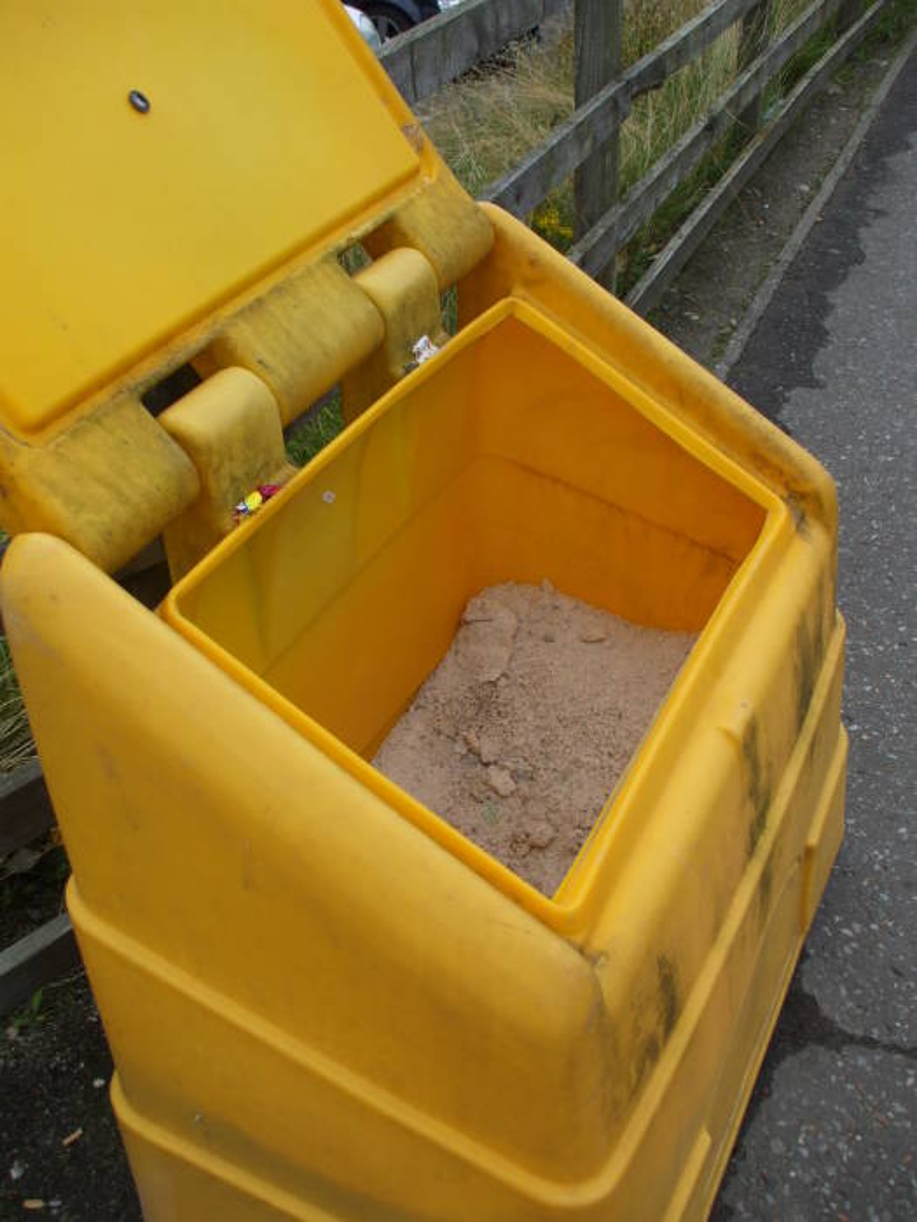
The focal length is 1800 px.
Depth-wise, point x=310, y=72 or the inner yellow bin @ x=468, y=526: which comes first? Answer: point x=310, y=72
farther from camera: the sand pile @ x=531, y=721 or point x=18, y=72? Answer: the sand pile @ x=531, y=721
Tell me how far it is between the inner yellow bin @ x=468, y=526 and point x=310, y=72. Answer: 0.71 m
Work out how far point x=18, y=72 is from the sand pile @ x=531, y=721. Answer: 1.13 m
